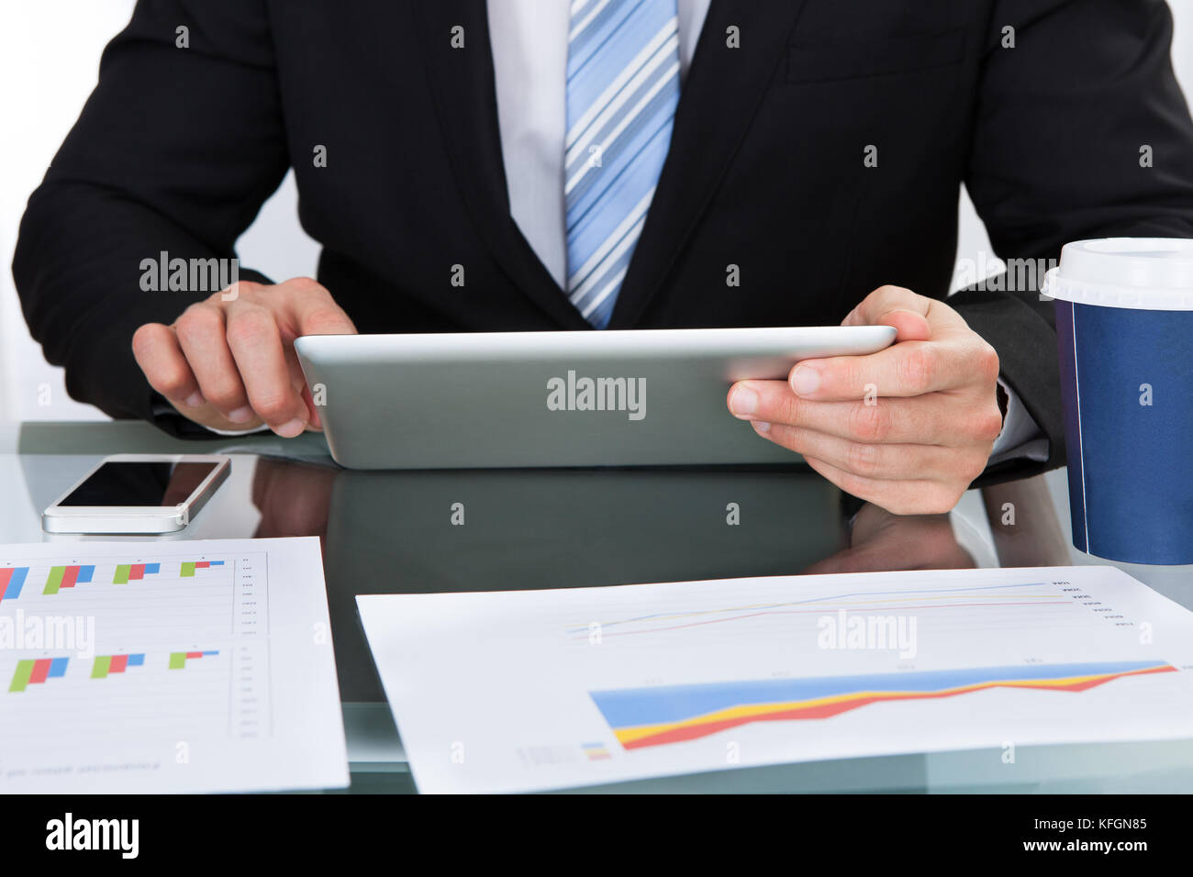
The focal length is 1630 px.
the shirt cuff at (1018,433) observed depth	68.6 centimeters
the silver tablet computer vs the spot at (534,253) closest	the silver tablet computer
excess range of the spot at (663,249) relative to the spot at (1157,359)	32.9 centimeters
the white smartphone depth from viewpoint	64.2 centimeters
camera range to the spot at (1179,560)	59.0 centimeters
